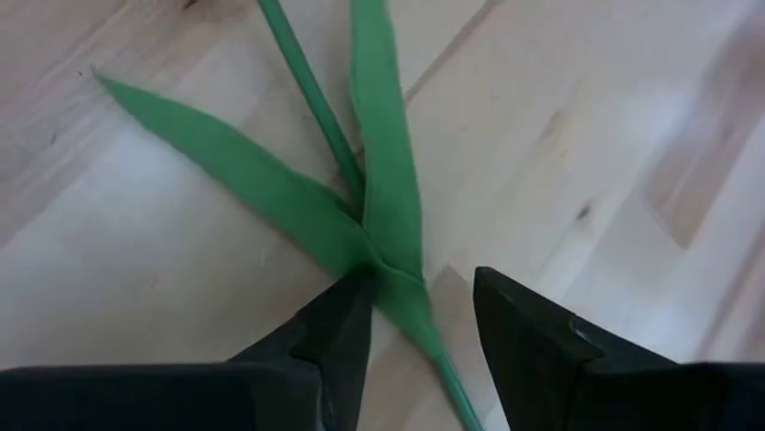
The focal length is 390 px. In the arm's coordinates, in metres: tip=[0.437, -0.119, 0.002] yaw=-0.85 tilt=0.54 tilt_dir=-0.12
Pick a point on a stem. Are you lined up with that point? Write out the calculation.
Stem: pixel (412, 314)
Where the gripper would land: (422, 287)
Gap right in the picture ≈ -0.004 m
Gap up in the picture ≈ -0.007 m
Picture right, in the arm's axes = (cos(yaw), sin(yaw)) = (cos(-0.85), sin(-0.85)) = (0.660, -0.751)
Picture up, in the arm's axes = (-sin(yaw), cos(yaw)) = (0.751, 0.660)
Move = gap right × picture right + gap up × picture up = -0.004 × (0.660, -0.751) + (-0.007) × (0.751, 0.660) = (-0.008, -0.002) m
New position = tip + move = (0.437, -0.119) + (-0.008, -0.002) = (0.429, -0.121) m
Distance to move = √((-0.008)² + (-0.002)²) = 0.008 m
Lined up (within 0.02 m)? 0.008 < 0.02, so yes
